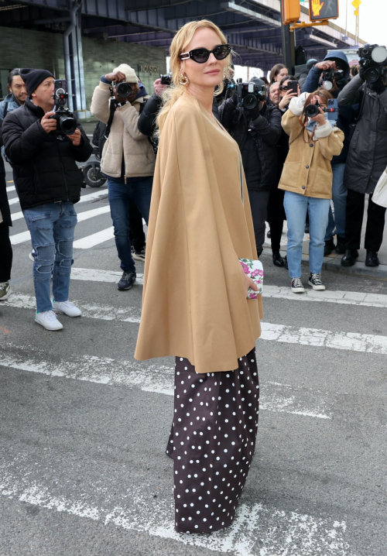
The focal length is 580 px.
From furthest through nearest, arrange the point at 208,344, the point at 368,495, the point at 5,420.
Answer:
the point at 5,420 → the point at 368,495 → the point at 208,344

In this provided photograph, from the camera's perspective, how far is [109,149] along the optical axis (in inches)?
232

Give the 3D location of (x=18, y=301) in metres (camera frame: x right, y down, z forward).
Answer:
(-1.79, 0.24, 5.99)

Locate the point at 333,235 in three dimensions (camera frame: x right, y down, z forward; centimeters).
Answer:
(183, -56, 759)

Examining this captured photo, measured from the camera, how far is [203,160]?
2.27 meters

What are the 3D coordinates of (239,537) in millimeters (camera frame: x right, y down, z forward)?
(204, 1149, 2586)

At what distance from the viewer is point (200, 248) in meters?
2.29

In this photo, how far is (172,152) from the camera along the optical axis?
2.27 m

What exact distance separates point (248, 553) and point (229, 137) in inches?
69.8

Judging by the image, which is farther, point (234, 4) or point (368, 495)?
point (234, 4)

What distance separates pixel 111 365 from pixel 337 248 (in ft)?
12.8

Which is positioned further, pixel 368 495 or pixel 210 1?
pixel 210 1

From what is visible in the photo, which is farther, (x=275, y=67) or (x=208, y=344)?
(x=275, y=67)

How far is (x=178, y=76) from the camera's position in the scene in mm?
2430

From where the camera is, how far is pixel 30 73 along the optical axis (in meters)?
4.87

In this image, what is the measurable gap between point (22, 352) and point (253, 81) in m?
3.46

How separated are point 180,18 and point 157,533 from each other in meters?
35.9

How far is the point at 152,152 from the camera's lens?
5918 millimetres

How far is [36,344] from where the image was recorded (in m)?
4.93

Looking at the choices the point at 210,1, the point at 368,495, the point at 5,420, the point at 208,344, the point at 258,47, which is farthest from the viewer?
the point at 258,47

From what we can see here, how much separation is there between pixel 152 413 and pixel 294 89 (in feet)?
13.3

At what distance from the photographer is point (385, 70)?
603cm

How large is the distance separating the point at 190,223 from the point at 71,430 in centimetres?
182
